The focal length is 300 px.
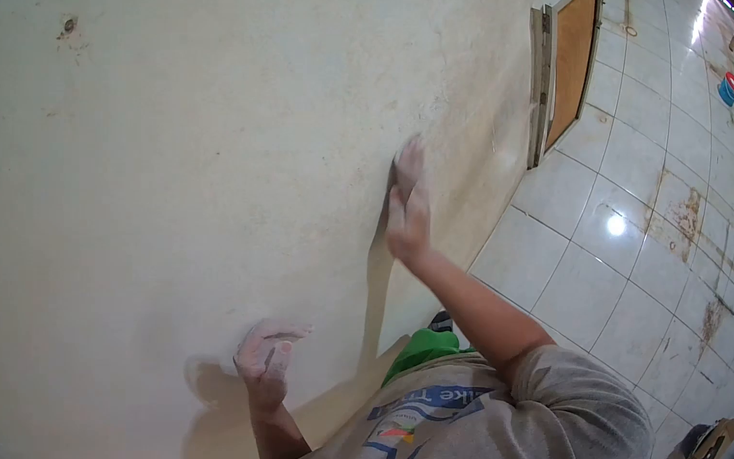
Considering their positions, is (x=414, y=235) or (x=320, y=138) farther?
(x=414, y=235)

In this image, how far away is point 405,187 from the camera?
15.81 inches

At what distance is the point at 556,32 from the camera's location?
0.535m

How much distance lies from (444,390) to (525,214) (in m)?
1.108

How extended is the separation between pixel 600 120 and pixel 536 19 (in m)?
0.979

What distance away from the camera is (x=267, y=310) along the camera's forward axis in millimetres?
353

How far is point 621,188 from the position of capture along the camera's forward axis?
3.396ft

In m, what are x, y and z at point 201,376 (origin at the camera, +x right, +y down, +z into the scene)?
(-0.216, 0.201, 0.314)

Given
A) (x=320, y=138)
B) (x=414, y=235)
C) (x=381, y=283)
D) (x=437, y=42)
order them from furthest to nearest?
(x=381, y=283) → (x=414, y=235) → (x=437, y=42) → (x=320, y=138)

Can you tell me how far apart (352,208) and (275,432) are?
339mm

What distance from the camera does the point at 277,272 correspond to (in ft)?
1.086

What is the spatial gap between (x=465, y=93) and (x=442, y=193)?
0.697 feet

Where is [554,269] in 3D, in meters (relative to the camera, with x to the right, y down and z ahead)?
(0.850, 0.193, 1.138)

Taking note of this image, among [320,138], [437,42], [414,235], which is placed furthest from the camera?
[414,235]

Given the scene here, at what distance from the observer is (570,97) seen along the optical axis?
35.78 inches

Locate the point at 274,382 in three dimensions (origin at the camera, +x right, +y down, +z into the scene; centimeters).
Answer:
(-10.7, 18.5, 30.8)

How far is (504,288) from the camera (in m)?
1.235

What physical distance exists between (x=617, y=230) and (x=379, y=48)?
142.0cm

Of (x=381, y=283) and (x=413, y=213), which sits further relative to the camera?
(x=381, y=283)

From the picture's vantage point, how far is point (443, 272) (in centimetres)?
42.2

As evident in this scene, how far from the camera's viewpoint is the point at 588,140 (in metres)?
1.122

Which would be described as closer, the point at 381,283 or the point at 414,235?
the point at 414,235

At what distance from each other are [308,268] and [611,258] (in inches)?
54.10
